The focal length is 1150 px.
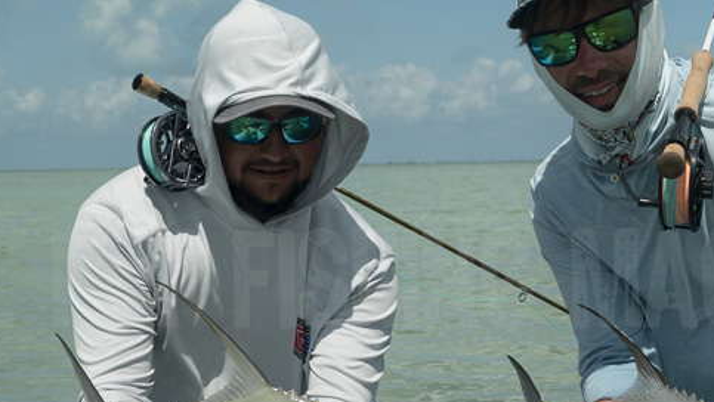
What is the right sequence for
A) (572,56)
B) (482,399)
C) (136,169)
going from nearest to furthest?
(572,56), (136,169), (482,399)

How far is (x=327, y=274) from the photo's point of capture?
408 centimetres

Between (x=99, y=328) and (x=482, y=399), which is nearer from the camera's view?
(x=99, y=328)

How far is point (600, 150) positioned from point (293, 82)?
39.1 inches

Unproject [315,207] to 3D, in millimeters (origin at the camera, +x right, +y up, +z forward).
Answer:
(-147, -24, 4155)

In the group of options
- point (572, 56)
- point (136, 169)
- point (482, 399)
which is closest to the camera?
point (572, 56)

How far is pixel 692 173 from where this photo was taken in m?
3.30

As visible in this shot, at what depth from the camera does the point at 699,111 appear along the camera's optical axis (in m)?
3.37

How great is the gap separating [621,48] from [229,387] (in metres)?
1.48

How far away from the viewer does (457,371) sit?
9.29 meters

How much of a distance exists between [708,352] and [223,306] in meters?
1.63

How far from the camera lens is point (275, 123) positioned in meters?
3.70

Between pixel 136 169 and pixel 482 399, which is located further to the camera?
pixel 482 399

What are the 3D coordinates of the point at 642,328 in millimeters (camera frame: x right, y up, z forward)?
(967, -433, 3853)

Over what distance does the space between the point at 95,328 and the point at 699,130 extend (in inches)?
78.8

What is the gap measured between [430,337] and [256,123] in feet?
24.5

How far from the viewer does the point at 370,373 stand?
13.2ft

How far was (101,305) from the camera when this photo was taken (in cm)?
377

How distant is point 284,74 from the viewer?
3.65 meters

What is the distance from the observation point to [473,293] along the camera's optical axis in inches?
553

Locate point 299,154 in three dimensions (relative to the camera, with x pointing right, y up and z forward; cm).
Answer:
(-19, 15, 380)

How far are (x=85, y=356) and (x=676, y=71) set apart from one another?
81.5 inches
